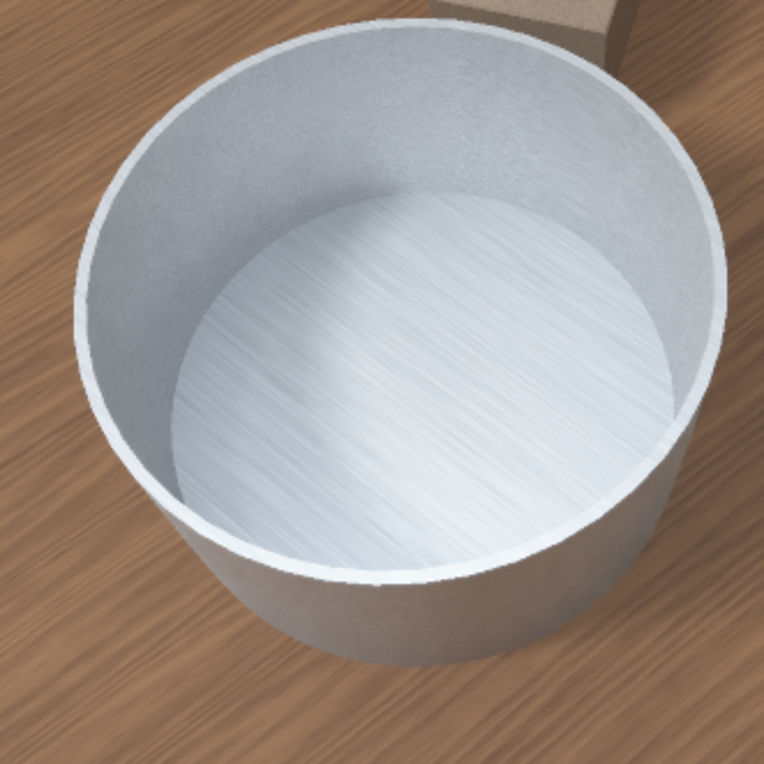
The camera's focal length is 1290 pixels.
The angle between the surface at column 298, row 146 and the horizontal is 88 deg.
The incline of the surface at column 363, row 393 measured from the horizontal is 0 deg.
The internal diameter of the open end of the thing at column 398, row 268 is 16 cm.
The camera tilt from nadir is 27 deg.
